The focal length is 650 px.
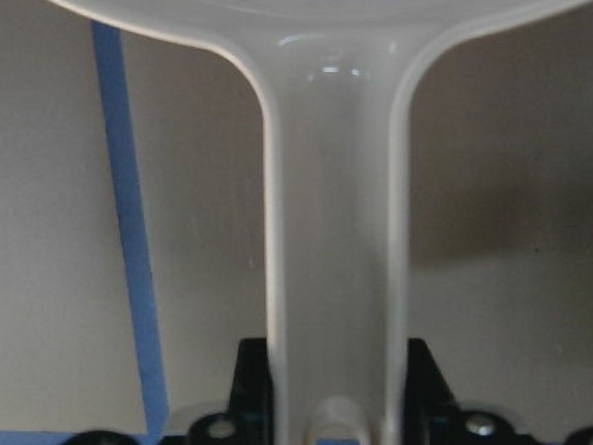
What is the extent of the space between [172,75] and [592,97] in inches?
5.22

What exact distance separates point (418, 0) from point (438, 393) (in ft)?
0.341

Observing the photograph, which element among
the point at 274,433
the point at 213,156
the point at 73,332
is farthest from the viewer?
the point at 73,332

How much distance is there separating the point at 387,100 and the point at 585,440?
79 millimetres

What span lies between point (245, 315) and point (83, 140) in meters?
0.083

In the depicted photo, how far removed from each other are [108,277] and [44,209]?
0.109 ft

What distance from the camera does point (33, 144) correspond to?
226 mm

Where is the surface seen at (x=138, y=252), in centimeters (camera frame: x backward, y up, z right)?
(-22.9, -1.1, -5.6)

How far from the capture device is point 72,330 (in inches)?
9.43

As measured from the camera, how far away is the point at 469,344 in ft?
0.721

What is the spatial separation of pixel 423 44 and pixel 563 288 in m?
0.108

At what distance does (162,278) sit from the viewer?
23.0 cm

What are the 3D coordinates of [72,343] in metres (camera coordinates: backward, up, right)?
(-0.241, -0.045, -0.084)

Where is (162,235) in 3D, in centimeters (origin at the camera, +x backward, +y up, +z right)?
(-22.7, -0.5, -4.7)

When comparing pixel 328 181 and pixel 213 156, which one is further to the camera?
pixel 213 156

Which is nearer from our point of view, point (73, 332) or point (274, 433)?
point (274, 433)

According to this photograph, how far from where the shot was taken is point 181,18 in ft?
0.506

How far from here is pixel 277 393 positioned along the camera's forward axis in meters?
0.146

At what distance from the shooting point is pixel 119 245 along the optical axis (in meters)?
0.230

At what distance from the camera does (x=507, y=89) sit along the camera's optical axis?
0.659ft

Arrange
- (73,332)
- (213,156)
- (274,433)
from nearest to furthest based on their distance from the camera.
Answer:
1. (274,433)
2. (213,156)
3. (73,332)

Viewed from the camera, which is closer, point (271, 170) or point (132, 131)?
point (271, 170)

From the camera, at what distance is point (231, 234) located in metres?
0.223
